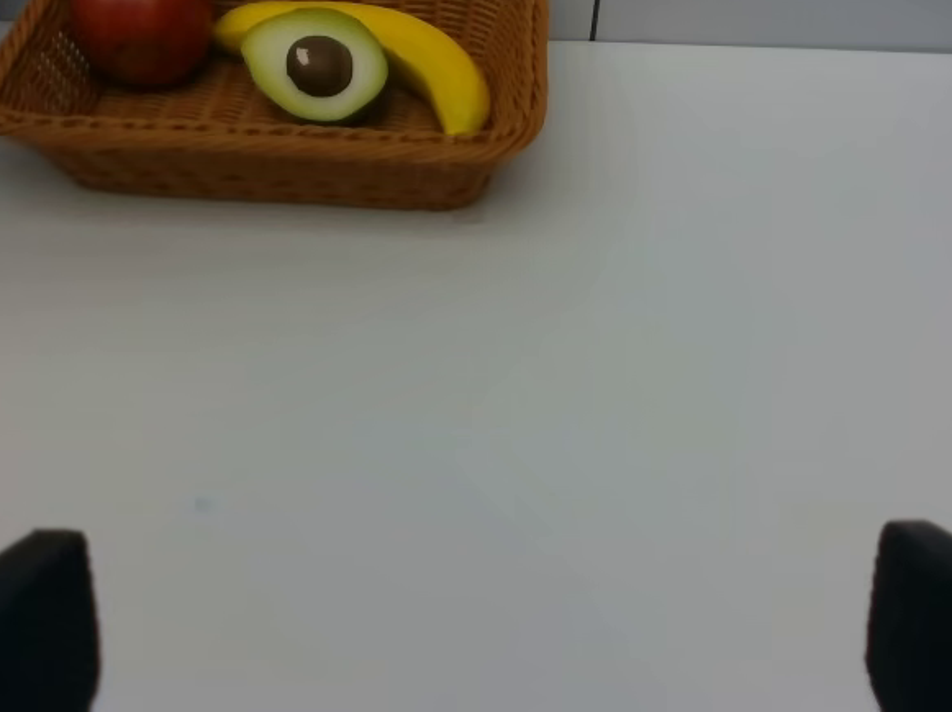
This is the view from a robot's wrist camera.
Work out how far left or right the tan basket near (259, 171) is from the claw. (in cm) 10.5 left
